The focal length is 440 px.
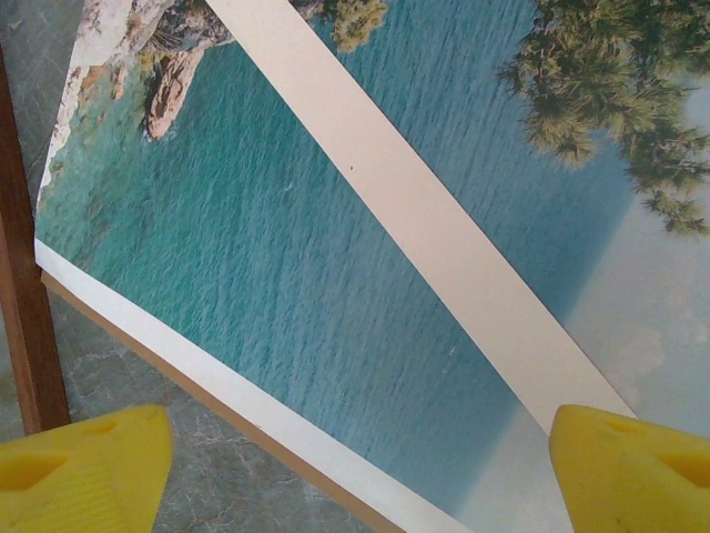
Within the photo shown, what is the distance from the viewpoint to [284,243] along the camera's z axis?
0.17 metres

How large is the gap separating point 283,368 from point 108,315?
104 mm

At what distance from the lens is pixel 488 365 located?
0.14m

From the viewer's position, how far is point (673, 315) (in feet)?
0.40

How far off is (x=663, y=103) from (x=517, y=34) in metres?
0.05

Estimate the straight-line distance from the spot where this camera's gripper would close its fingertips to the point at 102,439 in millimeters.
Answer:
49

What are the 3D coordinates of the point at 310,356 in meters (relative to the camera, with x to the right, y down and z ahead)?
(-0.020, 0.037, 0.172)

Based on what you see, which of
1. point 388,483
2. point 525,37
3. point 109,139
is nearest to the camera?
point 525,37

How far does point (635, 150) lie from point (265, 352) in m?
0.15

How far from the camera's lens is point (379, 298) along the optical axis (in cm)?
15.8

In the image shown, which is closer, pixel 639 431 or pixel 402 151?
pixel 639 431

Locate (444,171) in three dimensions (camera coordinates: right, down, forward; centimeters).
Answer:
(2.8, -3.0, 14.5)

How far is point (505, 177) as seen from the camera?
13.7cm

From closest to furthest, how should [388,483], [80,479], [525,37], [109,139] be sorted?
[80,479]
[525,37]
[388,483]
[109,139]

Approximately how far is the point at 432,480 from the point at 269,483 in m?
0.07

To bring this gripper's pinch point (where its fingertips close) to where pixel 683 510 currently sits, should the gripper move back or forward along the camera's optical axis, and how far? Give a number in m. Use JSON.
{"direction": "back", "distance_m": 0.036}

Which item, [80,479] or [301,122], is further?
[301,122]

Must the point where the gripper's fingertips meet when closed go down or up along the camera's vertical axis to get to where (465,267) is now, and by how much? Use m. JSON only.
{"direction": "up", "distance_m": 0.034}

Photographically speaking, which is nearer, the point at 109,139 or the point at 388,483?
the point at 388,483

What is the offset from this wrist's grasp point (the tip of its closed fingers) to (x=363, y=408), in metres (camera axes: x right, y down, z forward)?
(0.001, 0.020, 0.071)

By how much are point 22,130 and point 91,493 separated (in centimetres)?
24.5

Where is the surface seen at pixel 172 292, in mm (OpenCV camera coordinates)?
(-86, 14, 198)

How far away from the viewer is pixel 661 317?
12.4 centimetres

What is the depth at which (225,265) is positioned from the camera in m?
0.18

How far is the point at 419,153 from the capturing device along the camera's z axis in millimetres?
148

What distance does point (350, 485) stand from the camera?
0.17m

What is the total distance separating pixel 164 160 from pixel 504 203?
147 mm
